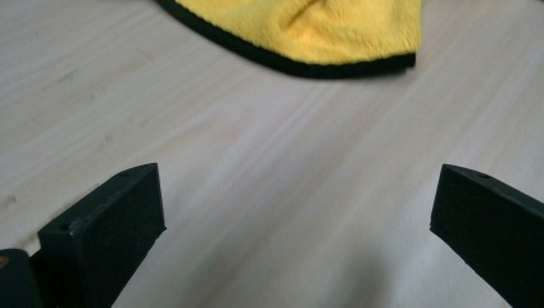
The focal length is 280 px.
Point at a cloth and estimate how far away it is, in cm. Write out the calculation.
Position in the image: (308, 32)
Edge pixels: (208, 39), (420, 39)
Apparent size = 420 - 208 = 212 px
Actual size ~ 13.6 cm
Depth = focal length * actual size / apparent size = 280 * 13.6 / 212 = 18.0 cm
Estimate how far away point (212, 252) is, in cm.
11.6
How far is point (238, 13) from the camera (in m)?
0.186
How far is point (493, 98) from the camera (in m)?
0.159
